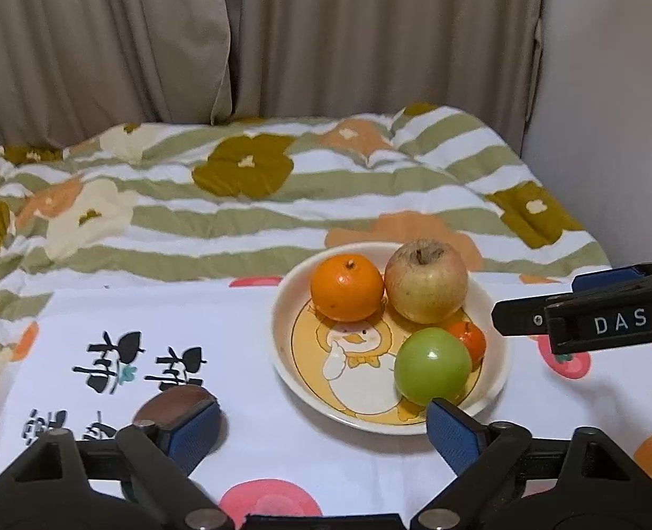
the surface at (377, 420) observed depth: 0.264 m
dist the surface at (377, 420) to the surface at (186, 381): 0.154 m
distance from the surface at (572, 199) to the surface at (425, 485): 1.143 m
the surface at (572, 199) depth from viewpoint: 1.052 m
the surface at (425, 485) depth estimate: 0.230 m
